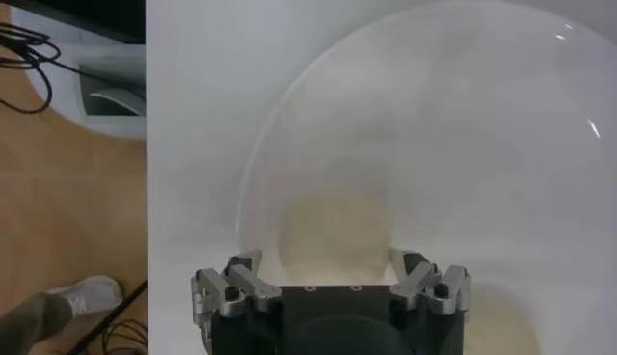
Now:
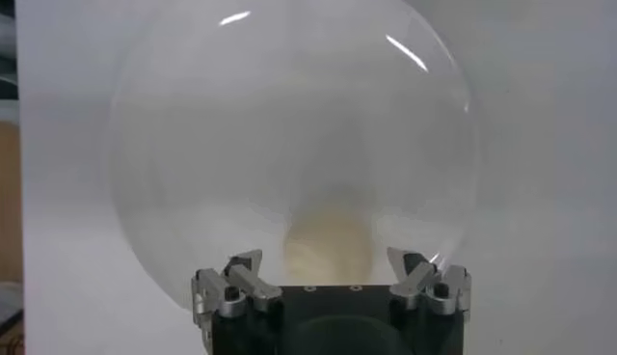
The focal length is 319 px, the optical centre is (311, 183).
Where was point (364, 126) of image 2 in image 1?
[535, 196]
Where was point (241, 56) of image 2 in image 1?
[388, 112]
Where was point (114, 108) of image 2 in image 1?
[246, 176]
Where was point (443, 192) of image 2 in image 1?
out of view
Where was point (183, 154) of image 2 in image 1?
[316, 225]
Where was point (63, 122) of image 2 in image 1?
[190, 186]
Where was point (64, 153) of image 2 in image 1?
[190, 220]
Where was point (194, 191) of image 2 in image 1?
[326, 266]
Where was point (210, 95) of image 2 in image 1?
[350, 158]
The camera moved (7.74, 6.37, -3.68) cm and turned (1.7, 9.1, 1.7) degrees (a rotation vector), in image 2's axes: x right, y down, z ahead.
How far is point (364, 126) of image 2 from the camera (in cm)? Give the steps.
Match in image 1: (535, 196)
Lens distortion: small
Corrected for the turn = (535, 196) rotated by (-1.7, -9.1, -1.7) degrees = (467, 199)
Shift in x = 467 - 364 = 103 px
Pixels from centre = 467 - 311 = 156 px
Depth = (focal length * move right - pixels from centre * move ahead) / shift = (319 * 7.74 - 156 * (-3.68)) / 103 = (2469.06 - (-574.08)) / 103 = 3043.14 / 103 = 29.5 cm
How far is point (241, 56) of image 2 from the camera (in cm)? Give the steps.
Match in image 1: (388, 112)
Lens distortion: small
Corrected for the turn = (388, 112) rotated by (-1.7, -9.1, -1.7) degrees = (334, 122)
Shift in x = 334 - 241 = 93 px
Pixels from centre = 334 - 311 = 23 px
Depth = (focal length * move right - pixels from centre * move ahead) / shift = (319 * 7.74 - 23 * (-3.68)) / 93 = (2469.06 - (-84.64)) / 93 = 2553.7 / 93 = 27.5 cm
